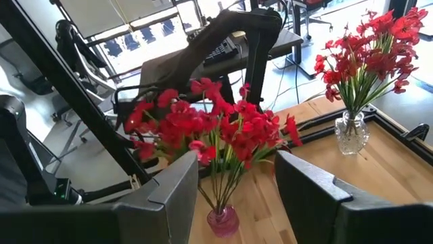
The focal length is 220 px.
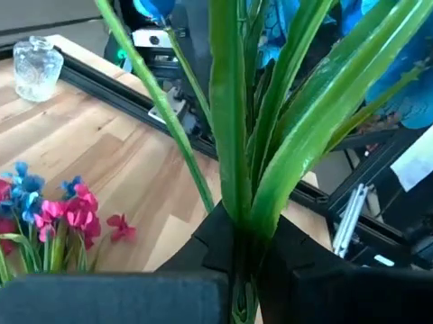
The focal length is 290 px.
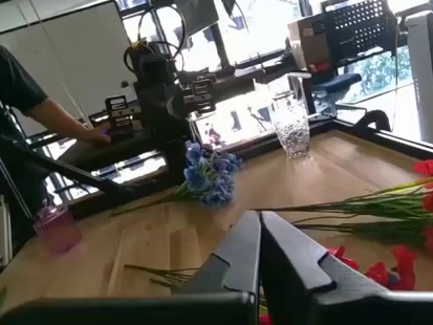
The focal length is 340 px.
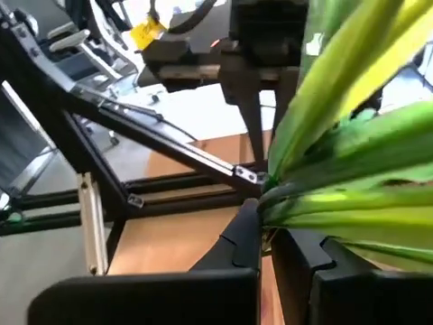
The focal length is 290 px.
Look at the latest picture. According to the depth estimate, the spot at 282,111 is 0.20 m from the camera.
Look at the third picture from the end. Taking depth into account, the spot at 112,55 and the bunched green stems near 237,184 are 2.17 m apart.
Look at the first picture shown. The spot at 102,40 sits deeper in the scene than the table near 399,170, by 2.21 m.
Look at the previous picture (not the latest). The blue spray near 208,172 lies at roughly 0.57 m from the camera.
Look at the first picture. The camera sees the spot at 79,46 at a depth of 2.11 m.
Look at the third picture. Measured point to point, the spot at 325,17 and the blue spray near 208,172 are 2.11 m apart.
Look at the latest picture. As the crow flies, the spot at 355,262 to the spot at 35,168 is 2.74 m.
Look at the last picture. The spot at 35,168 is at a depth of 2.40 m.
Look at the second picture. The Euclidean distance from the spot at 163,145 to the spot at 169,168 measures 0.06 m.
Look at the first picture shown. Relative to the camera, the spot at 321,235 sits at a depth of 0.07 m.
